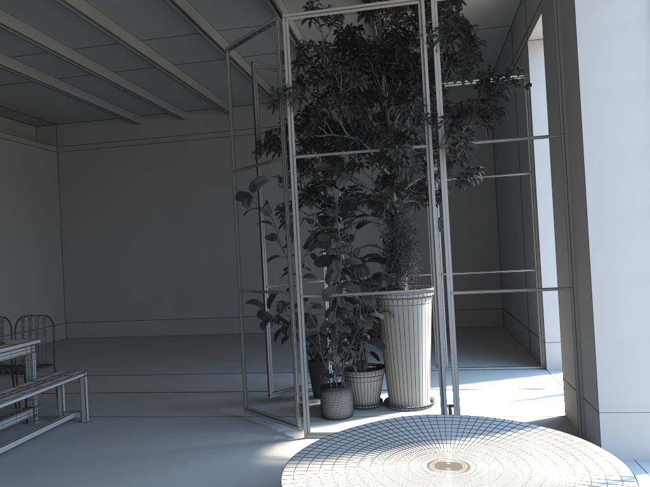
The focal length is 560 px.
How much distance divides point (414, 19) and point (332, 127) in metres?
1.37

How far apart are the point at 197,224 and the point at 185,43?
415cm

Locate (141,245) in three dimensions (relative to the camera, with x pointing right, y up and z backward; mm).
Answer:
(-3594, -44, -11047)

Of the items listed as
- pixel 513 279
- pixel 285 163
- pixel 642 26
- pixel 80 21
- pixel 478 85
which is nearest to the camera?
pixel 642 26

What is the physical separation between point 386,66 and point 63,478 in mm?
4157

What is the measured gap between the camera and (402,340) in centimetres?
508

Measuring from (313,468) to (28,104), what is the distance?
940 centimetres

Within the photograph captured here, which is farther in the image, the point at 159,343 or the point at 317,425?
the point at 159,343

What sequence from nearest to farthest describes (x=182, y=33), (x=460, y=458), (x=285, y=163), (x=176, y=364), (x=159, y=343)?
1. (x=460, y=458)
2. (x=285, y=163)
3. (x=182, y=33)
4. (x=176, y=364)
5. (x=159, y=343)

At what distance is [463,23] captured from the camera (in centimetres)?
481

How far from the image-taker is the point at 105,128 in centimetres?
1119

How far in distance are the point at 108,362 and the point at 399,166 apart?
5951 millimetres

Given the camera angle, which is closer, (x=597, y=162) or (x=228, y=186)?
(x=597, y=162)

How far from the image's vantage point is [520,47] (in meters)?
6.86

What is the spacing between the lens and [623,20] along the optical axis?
147 inches

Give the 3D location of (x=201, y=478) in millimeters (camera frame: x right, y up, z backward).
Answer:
(-831, -1584, -3790)

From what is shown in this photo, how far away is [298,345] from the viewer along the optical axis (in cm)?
894

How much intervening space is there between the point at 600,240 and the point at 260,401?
140 inches

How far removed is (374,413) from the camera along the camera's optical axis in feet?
16.6

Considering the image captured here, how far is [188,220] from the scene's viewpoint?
1088 centimetres

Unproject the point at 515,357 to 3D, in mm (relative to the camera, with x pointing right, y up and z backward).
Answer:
(2412, -1453, -7141)

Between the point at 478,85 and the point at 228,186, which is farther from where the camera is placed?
the point at 228,186

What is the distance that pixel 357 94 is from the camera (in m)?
4.86
